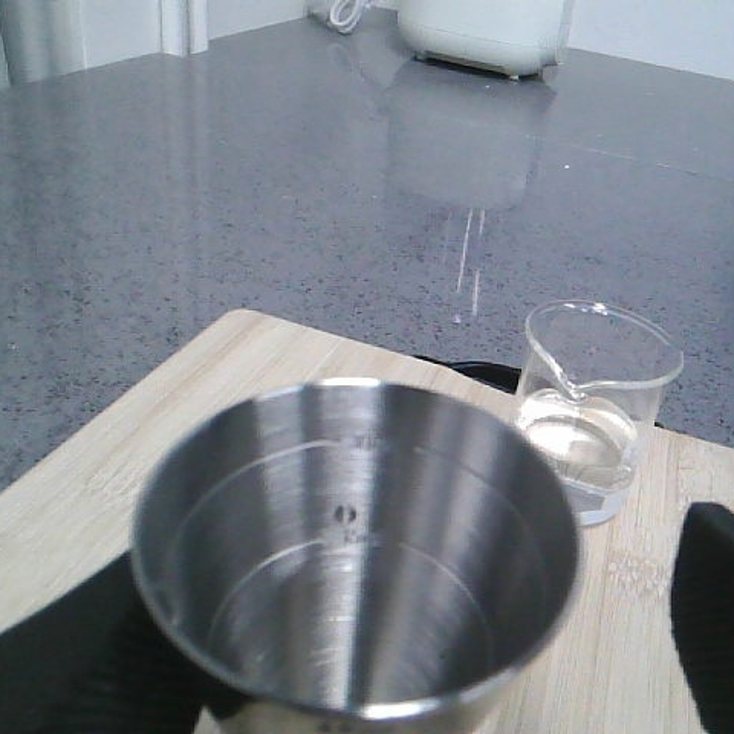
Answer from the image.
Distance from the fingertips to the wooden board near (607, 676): 112 mm.
